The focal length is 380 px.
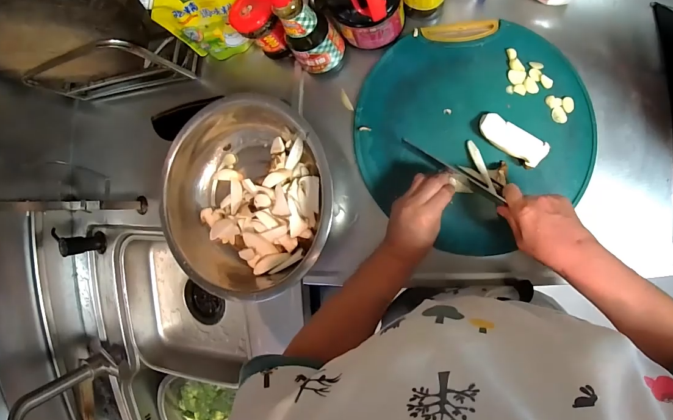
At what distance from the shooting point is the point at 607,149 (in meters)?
0.455

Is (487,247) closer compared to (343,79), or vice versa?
(487,247)

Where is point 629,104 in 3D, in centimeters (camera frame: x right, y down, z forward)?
(44.7, -16.9, 43.5)

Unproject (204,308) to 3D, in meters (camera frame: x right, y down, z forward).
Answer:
(-0.298, 0.212, 0.769)

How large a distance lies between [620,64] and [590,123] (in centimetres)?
12.7

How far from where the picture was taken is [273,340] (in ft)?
1.928

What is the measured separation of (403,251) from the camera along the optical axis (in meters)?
0.454

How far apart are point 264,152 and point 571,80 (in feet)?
1.598

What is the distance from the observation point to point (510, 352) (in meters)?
0.251

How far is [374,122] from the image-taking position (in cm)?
53.0

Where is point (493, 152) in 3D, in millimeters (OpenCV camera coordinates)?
(217, -81, 488)

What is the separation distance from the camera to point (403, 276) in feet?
1.510

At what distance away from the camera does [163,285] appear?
2.561 feet

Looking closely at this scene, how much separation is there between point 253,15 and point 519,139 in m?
0.396

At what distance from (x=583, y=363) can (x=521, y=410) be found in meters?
0.069

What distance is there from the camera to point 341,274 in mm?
619

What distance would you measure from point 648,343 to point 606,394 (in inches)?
5.40

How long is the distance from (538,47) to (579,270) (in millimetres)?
344

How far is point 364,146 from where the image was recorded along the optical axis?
53.8cm
